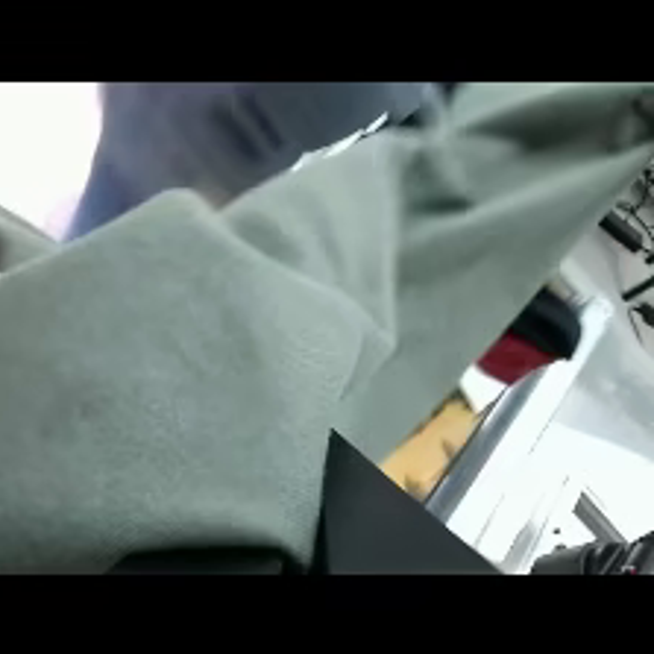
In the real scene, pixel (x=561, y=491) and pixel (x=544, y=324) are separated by 0.21 metres, point to point.
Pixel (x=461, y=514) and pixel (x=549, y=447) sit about 0.19 metres from each other.
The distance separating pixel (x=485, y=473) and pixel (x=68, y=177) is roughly 0.54 metres.
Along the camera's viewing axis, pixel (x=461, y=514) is 0.76 metres out.
